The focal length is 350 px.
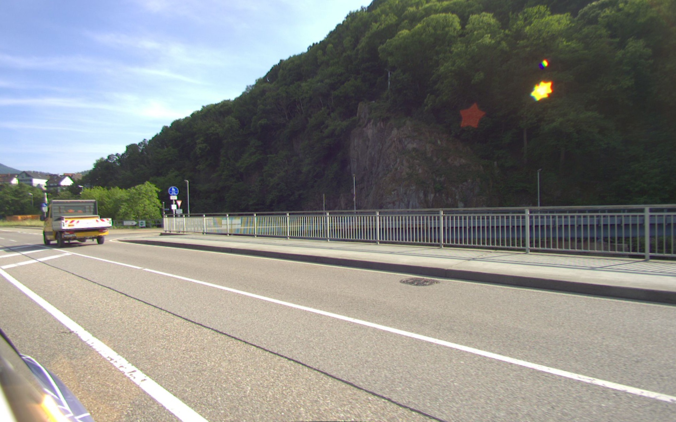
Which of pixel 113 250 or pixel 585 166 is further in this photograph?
pixel 585 166

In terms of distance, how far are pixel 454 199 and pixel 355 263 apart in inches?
2285

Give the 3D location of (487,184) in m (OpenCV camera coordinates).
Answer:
(27.14, -4.28, 61.82)

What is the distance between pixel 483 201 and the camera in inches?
2368

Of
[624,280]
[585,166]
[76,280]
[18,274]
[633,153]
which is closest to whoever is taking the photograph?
[624,280]

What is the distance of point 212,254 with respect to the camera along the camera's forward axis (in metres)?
13.1

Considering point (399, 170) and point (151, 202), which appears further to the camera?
point (399, 170)

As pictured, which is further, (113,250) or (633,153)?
(633,153)

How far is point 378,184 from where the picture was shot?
76.2 metres

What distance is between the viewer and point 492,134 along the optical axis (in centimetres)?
6868

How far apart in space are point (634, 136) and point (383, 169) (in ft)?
140

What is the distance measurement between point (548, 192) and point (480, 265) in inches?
2484

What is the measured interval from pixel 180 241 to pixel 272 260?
831 centimetres

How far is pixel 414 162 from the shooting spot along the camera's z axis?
67.4 meters

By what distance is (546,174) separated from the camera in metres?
56.7

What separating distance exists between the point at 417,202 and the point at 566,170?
25.0 meters

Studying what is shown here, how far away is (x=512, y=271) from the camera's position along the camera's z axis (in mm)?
7050

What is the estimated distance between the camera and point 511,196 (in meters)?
62.1

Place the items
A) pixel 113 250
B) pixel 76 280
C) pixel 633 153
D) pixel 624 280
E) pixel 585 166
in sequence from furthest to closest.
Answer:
pixel 585 166 → pixel 633 153 → pixel 113 250 → pixel 76 280 → pixel 624 280

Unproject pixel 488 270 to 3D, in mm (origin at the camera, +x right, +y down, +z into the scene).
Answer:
(3171, 1209, 7135)

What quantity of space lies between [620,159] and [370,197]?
44440 mm

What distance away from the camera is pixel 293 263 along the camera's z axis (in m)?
10.1

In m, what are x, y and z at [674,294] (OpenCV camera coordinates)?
(5.14, 1.24, 5.28)
